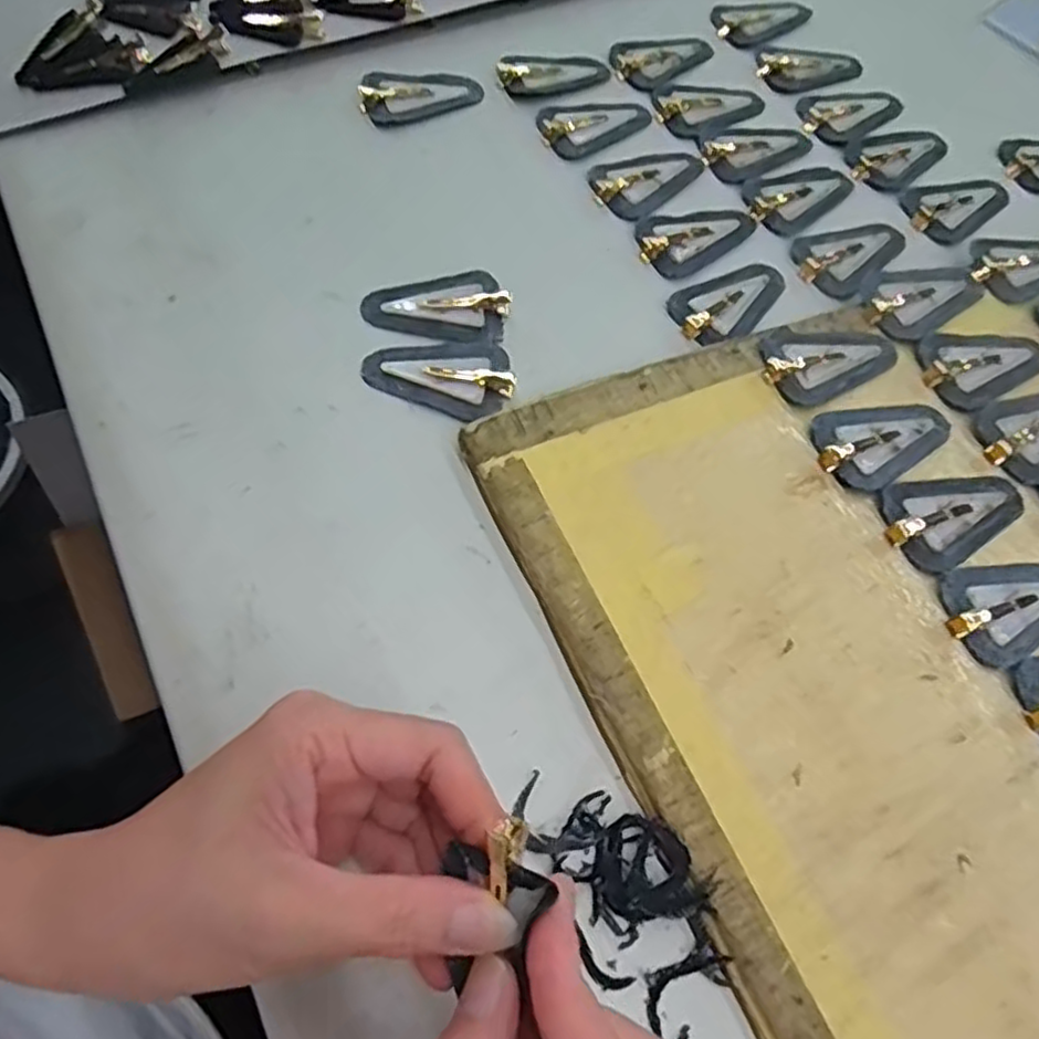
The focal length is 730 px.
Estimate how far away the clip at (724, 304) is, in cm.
37.2
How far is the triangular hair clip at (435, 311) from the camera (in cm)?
35.4
